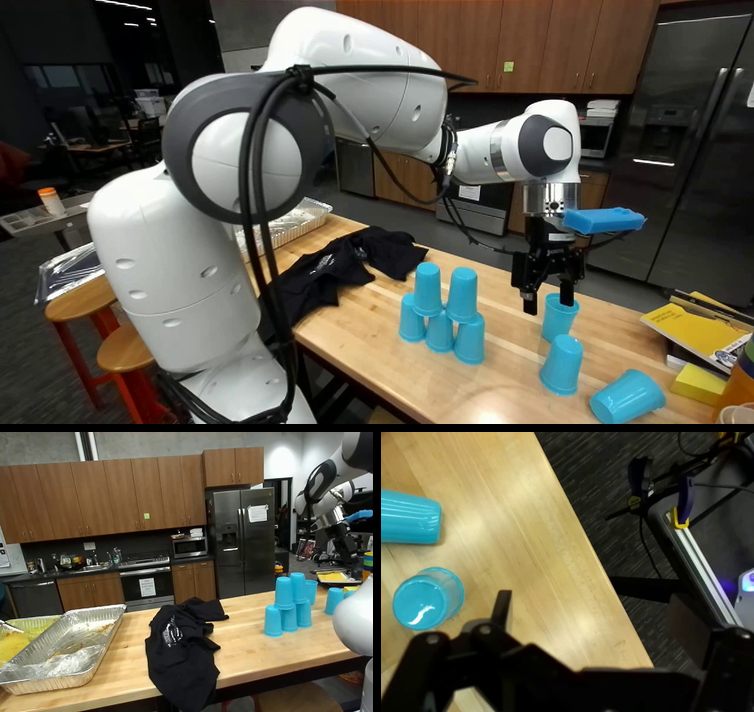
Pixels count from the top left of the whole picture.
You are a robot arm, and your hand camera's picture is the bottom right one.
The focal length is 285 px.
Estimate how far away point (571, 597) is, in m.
0.447
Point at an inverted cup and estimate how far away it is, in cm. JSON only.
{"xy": [427, 599], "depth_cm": 28.8}
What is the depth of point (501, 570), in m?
0.426
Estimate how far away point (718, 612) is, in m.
0.559
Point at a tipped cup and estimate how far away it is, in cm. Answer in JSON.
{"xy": [383, 512], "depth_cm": 33.3}
